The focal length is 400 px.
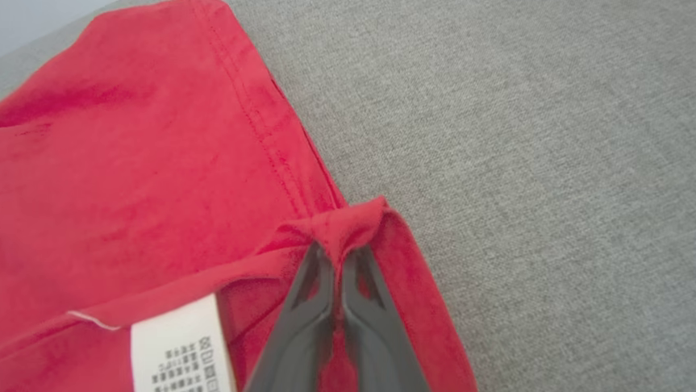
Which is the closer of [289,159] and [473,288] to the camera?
[473,288]

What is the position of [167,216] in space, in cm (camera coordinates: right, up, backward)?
(-7.0, -0.8, -15.3)

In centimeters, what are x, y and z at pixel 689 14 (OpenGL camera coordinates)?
(14.5, 7.8, -16.8)

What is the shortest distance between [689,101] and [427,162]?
0.099 meters

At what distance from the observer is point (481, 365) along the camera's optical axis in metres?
0.108

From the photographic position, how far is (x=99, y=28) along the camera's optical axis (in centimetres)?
20.9

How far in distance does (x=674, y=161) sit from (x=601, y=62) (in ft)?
0.170

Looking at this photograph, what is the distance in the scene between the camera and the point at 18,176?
0.580 ft

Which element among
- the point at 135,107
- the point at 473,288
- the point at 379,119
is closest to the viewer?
the point at 473,288

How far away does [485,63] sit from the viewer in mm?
171

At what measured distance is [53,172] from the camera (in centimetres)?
17.7

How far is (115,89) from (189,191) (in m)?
0.082

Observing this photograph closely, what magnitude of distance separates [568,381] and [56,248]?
0.183 m

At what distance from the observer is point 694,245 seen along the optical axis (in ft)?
0.379

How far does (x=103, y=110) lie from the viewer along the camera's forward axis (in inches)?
7.75

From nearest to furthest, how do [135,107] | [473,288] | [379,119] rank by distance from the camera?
[473,288], [379,119], [135,107]

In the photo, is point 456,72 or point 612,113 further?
point 456,72

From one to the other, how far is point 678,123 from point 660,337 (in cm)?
8.0

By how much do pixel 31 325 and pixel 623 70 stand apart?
24.0 centimetres

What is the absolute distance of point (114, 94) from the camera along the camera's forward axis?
0.652ft

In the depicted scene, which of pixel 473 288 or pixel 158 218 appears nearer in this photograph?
pixel 473 288

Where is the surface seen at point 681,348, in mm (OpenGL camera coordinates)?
(93, -42, -102)

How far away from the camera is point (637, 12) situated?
17.4cm
